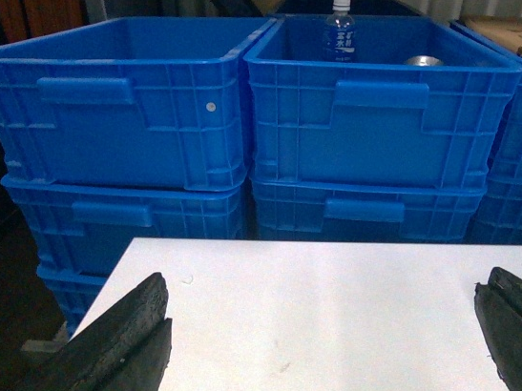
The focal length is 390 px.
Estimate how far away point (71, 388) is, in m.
0.06
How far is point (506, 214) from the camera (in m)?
0.55
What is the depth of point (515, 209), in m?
0.55
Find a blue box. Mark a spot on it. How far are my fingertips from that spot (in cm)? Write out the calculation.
Where the fingertips would meet: pixel (326, 278), depth ≈ 10.0 cm
Blue box: pixel (375, 121), depth ≈ 45.7 cm
Ahead = object depth - fingertip depth = 45.7 - 10.0 = 35.7 cm
Right of the fingertips ≈ 8.9 cm
Down from the fingertips ≈ -10.5 cm
Distance = sqrt(ahead^2 + right^2 + down^2) = sqrt(35.7^2 + 8.9^2 + (-10.5)^2) = 38.3 cm
